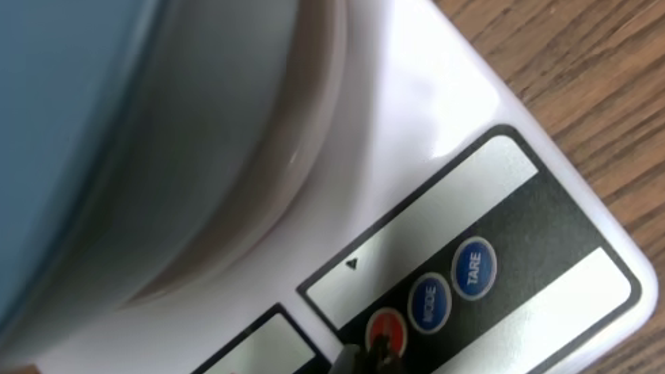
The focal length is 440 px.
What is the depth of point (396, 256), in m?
0.112
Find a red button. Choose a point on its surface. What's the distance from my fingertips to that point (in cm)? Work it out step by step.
Where the fingertips would meet: at (370, 368), depth: about 9.5 cm
Red button: at (387, 324), depth: about 11.4 cm
Forward = object depth - fingertip depth = 11.4 - 9.5 = 1.9 cm
Right of the fingertips: about 0.4 cm
Down from the fingertips: about -0.5 cm
Straight-line distance = sqrt(forward^2 + right^2 + down^2) = sqrt(1.9^2 + 0.4^2 + (-0.5)^2) = 2.0 cm
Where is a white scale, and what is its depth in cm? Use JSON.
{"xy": [447, 233], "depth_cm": 11.0}
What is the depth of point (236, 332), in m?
0.118
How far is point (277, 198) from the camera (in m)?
0.106
